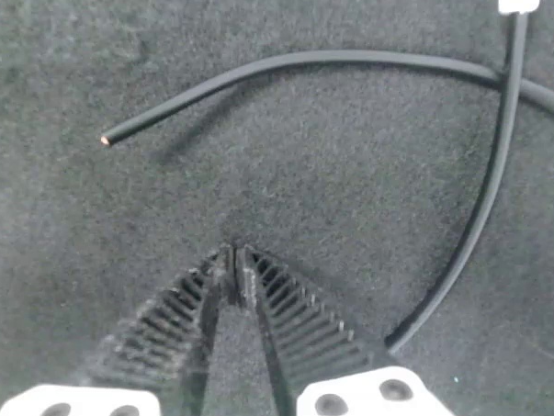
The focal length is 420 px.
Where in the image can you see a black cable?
(347, 58)

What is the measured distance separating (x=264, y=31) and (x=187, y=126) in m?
0.03

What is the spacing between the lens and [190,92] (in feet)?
0.36

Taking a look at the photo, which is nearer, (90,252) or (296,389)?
(296,389)

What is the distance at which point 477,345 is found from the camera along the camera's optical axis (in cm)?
13.5

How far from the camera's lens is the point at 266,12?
0.11m

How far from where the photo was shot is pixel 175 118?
0.12m

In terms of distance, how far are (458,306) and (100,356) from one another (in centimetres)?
10.4

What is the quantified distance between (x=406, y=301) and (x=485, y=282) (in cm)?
2.4

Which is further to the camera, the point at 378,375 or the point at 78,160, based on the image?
the point at 78,160

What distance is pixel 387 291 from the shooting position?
0.13 m

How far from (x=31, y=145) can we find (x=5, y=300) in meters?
0.05

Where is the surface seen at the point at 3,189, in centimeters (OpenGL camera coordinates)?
(-8.0, 0.5, -12.1)

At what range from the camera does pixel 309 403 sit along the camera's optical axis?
7.1 centimetres

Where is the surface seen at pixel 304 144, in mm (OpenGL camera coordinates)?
(8, 18, -119)

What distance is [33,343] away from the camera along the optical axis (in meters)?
0.13

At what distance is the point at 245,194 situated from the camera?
122 millimetres
